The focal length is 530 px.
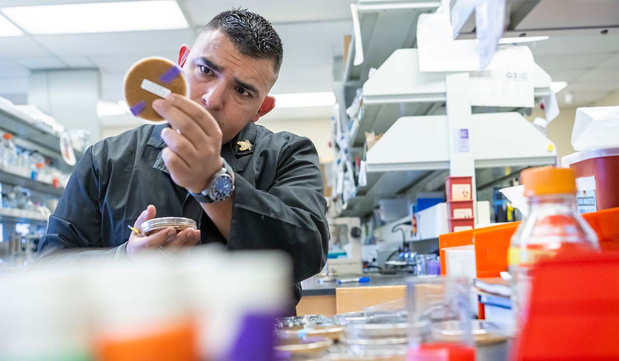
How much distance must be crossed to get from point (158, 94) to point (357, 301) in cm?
201

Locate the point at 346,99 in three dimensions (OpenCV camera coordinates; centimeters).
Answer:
(29, -64, 421)

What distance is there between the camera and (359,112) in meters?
3.08

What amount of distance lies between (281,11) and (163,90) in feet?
13.5

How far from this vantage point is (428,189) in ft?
13.5

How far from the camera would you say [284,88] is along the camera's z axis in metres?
7.16

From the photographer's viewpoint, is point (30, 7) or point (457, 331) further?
point (30, 7)

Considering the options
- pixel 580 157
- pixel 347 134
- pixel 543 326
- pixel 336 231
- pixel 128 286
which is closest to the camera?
pixel 128 286

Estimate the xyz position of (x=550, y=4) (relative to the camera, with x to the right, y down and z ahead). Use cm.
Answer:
(44, -32, 98)

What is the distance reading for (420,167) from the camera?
108 inches

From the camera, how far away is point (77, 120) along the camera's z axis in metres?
6.20

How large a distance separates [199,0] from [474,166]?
286cm

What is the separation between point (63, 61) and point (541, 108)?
500 centimetres

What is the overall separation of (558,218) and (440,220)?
226cm

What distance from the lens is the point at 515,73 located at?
2.69m

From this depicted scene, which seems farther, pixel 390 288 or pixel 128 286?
pixel 390 288

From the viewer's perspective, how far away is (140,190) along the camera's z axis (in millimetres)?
1507

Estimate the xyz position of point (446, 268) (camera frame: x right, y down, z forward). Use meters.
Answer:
(0.40, 0.26, 1.56)

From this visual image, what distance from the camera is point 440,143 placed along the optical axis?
2.72 metres

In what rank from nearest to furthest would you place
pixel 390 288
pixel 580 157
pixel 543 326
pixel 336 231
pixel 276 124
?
pixel 543 326, pixel 580 157, pixel 390 288, pixel 336 231, pixel 276 124

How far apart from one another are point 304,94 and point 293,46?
6.17ft

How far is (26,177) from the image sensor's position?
4684 mm

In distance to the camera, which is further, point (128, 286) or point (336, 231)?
point (336, 231)
